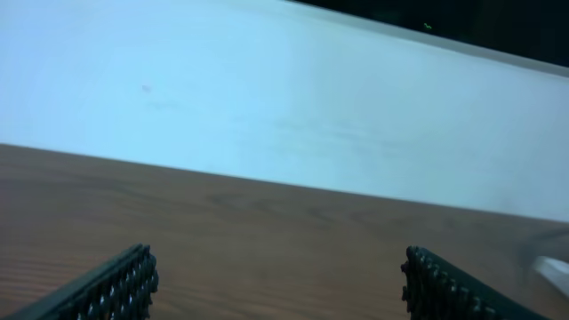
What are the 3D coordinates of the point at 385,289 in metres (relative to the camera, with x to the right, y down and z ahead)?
(0.151, 0.198, 0.442)

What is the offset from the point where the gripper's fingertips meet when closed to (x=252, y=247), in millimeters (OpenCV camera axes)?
(-54, 106, 368)

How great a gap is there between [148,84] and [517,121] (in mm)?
842

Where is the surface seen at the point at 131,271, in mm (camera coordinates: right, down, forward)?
(-44, 31, 80)

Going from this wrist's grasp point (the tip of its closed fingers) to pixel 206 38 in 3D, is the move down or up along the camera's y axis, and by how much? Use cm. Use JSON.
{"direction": "up", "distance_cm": 26.1}

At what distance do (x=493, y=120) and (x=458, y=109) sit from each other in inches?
4.18

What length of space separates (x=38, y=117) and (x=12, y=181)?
150 mm

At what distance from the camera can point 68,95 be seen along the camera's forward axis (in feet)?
1.824

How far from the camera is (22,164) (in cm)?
53.4

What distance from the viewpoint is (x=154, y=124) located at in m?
0.593

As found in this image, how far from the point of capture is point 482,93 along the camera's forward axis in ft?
2.123

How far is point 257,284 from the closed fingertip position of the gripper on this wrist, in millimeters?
337

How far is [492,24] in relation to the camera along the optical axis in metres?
0.589

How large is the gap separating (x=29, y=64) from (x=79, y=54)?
0.093 meters

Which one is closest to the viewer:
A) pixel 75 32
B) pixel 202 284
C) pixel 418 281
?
pixel 418 281

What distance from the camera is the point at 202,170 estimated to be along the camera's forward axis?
645 millimetres

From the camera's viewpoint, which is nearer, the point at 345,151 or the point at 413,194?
the point at 345,151

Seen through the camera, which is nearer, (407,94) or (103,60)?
(103,60)

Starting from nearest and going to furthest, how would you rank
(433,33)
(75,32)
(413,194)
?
(75,32) → (433,33) → (413,194)

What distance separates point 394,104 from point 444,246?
1.029ft

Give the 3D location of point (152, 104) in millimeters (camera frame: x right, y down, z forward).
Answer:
(-270, -113, 577)

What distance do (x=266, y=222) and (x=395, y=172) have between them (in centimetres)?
35.9

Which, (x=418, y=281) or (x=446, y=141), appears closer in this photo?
(x=418, y=281)

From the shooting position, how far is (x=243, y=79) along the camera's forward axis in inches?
22.56

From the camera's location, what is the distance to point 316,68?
579mm

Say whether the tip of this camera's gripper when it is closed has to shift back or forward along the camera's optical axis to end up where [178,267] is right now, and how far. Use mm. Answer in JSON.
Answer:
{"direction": "forward", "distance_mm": 303}

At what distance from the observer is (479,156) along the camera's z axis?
0.720 metres
